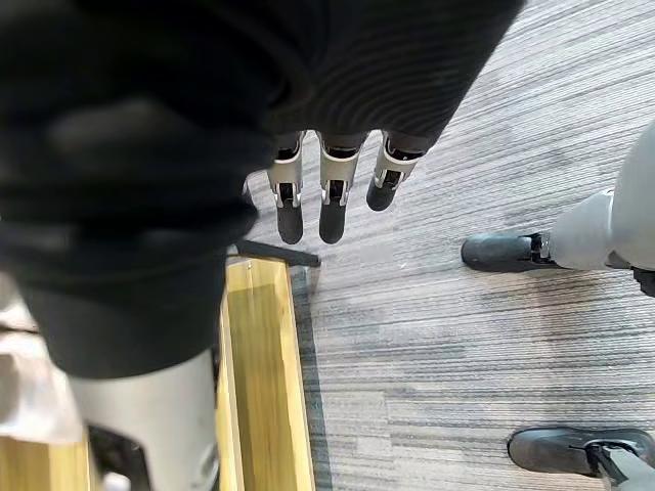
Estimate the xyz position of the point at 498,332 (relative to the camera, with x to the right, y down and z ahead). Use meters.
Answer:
(0.302, 0.130, 0.516)

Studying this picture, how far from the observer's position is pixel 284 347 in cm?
59.2

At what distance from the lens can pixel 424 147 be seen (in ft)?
0.356

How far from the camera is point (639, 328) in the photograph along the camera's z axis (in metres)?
0.434

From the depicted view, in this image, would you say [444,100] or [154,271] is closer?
[154,271]

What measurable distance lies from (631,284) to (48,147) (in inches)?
25.13

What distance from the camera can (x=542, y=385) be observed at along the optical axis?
482 mm

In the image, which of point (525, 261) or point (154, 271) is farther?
point (525, 261)

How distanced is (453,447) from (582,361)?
249mm

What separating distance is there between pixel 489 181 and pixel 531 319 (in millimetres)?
241

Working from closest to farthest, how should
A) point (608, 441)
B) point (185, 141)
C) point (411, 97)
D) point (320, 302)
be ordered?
point (185, 141), point (411, 97), point (608, 441), point (320, 302)

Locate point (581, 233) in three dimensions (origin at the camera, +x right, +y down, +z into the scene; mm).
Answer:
(288, -24, 336)

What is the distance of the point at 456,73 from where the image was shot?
6.5 cm

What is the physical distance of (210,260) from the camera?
57mm

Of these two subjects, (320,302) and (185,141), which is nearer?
(185,141)

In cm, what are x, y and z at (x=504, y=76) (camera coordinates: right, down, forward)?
(32.7, -31.7, 54.3)

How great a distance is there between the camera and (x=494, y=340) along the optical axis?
0.517m

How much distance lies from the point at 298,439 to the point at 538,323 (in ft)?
1.496

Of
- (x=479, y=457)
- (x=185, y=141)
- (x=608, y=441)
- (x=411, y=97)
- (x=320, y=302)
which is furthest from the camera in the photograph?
(x=320, y=302)

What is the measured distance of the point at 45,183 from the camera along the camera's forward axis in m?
0.039

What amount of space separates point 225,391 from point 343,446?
13.21 inches

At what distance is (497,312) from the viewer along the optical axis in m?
0.518

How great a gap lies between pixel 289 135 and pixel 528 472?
2.099 ft
